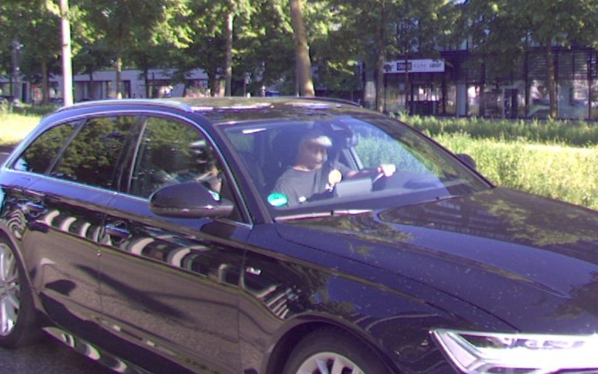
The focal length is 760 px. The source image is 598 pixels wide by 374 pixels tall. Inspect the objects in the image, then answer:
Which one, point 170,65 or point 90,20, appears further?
point 170,65

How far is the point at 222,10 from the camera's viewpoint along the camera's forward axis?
34.3 metres

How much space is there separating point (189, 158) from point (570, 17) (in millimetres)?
30667

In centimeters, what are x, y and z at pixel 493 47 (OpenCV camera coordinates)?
(941, -649, 3537)

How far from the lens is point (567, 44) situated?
34.1m

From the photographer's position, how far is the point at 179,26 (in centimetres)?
3717

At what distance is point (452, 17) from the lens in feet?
123

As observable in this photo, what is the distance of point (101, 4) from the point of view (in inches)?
1613

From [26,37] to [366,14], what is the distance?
1189 inches

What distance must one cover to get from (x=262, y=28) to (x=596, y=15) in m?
16.4

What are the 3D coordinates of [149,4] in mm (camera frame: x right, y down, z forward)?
(-7702, -9422, 41294)

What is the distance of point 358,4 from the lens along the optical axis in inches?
1089

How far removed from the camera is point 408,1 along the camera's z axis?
26.7 m

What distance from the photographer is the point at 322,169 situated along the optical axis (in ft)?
16.7

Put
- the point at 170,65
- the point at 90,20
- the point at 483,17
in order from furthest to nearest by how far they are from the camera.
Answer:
the point at 170,65, the point at 90,20, the point at 483,17

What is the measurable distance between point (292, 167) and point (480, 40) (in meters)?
33.4

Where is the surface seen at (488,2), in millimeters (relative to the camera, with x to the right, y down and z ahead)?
(8922, -8383, 34277)

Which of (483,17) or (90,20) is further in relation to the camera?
(90,20)

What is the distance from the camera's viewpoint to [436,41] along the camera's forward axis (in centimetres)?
4006

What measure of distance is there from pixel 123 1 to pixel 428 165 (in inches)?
1628

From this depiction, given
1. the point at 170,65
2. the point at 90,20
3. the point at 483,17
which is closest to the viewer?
the point at 483,17

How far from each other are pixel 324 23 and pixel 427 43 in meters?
8.34
